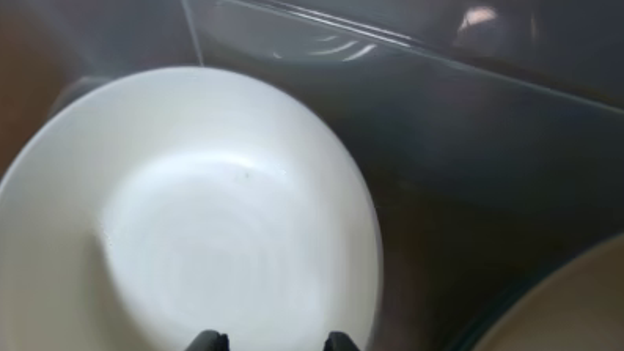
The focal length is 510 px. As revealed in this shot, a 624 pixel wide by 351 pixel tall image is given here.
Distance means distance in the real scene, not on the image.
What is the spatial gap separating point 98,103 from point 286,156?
6.0cm

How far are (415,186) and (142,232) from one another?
0.356 ft

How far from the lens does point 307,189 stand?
0.518 ft

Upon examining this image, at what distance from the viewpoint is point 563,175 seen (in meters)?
0.21

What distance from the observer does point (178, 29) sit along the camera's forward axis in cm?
23.1

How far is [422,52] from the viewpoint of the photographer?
224mm

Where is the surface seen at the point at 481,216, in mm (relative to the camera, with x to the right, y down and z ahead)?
(66, 16, 206)

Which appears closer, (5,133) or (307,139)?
(307,139)

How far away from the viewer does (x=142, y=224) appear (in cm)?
16.5

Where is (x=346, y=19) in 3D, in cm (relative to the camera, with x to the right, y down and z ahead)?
(1.5, -6.9, 23.0)

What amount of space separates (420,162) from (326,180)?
0.07 metres

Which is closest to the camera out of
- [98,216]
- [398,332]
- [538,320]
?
[538,320]

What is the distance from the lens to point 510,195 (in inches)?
8.17

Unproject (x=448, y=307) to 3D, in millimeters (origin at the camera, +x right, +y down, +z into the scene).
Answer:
(52, 50, 198)

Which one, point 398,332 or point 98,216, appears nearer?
point 98,216

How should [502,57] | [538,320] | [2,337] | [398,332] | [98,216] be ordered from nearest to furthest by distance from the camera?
[538,320] < [2,337] < [98,216] < [398,332] < [502,57]

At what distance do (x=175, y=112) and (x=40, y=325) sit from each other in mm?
76

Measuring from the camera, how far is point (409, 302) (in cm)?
19.9

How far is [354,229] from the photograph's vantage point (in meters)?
0.15

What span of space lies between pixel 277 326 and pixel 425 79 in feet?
0.40

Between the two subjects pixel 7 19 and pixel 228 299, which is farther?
pixel 7 19

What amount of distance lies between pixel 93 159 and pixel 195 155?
32 mm

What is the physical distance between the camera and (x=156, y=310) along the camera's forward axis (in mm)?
160
